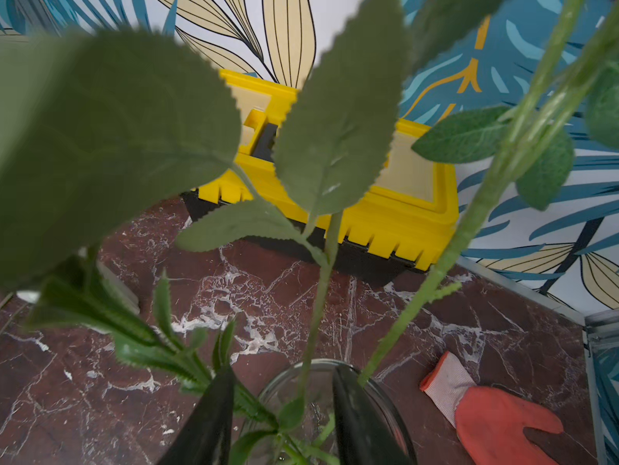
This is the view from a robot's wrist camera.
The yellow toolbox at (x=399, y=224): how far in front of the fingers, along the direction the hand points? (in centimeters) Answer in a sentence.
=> Counting only the direction the gripper points, the yellow toolbox at (x=399, y=224) is ahead of the jaw tips by 19.0 centimeters.
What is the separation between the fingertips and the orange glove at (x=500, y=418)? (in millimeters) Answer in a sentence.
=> Measured at the fingertips, my distance to the orange glove at (x=500, y=418) is 415 millimeters.
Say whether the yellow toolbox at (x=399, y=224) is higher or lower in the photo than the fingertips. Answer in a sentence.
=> In the photo, the yellow toolbox at (x=399, y=224) appears higher than the fingertips.
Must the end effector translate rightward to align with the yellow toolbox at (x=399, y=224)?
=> Yes
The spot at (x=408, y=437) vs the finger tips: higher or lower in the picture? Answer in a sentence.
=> The spot at (x=408, y=437) is lower in the picture.
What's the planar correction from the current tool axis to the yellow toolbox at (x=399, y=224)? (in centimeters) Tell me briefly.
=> You'd move 12.3 centimeters to the right and 3.3 centimeters down.
